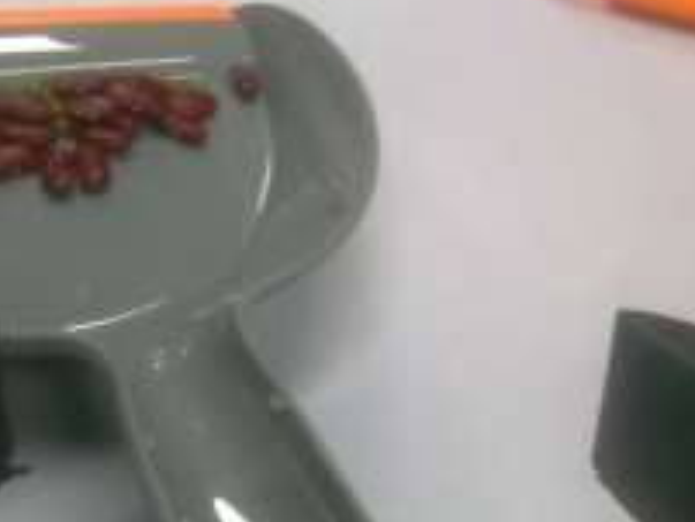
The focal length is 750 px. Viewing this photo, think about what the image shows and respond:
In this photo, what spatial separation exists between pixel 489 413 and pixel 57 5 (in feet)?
0.60

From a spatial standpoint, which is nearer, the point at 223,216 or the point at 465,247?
the point at 223,216

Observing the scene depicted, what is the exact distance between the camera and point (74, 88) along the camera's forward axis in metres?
0.20

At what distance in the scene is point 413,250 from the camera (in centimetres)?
21.1

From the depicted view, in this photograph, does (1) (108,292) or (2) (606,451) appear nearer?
(2) (606,451)

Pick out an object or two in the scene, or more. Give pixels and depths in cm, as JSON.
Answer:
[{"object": "grey dustpan", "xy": [12, 216], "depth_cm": 17.1}]

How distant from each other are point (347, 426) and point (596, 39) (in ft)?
0.79

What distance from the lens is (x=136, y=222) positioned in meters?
0.18

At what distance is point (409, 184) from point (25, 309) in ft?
0.40

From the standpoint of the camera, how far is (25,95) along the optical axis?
191 millimetres

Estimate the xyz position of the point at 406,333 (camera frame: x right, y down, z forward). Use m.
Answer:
(0.014, 0.018, 0.190)

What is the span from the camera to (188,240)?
18.6 centimetres

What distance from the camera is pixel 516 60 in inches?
12.05

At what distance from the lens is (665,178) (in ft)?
0.91

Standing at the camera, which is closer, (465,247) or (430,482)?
(430,482)

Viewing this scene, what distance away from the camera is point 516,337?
0.20m

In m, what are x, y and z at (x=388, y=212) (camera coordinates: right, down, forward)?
(0.011, -0.013, 0.219)

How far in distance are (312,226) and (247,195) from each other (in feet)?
0.07
